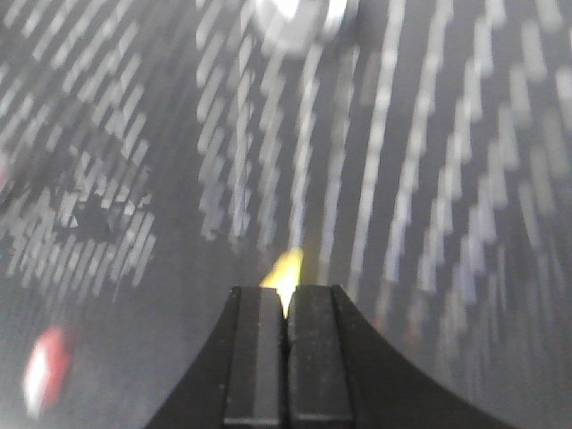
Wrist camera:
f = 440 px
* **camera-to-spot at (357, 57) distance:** 192 millimetres.
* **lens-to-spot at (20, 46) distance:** 258 millimetres.
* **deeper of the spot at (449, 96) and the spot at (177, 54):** The spot at (177, 54).
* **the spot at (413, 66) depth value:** 185 millimetres.
